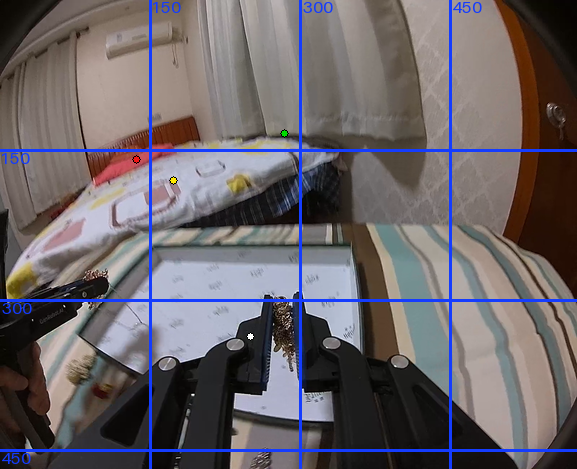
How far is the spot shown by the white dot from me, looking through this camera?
~3 in
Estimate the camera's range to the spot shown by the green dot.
~39 in
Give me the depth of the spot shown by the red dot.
~67 in
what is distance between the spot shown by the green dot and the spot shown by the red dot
~63 in
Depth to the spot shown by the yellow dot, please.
~29 in
